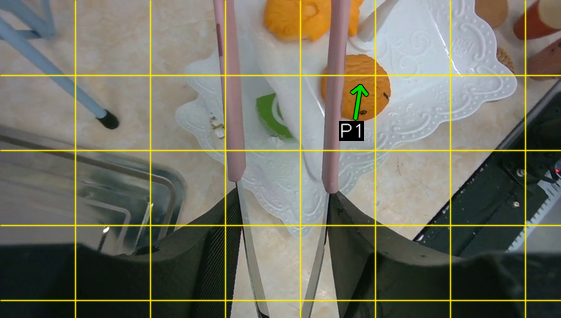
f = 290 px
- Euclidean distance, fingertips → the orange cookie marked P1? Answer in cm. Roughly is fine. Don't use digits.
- eight centimetres
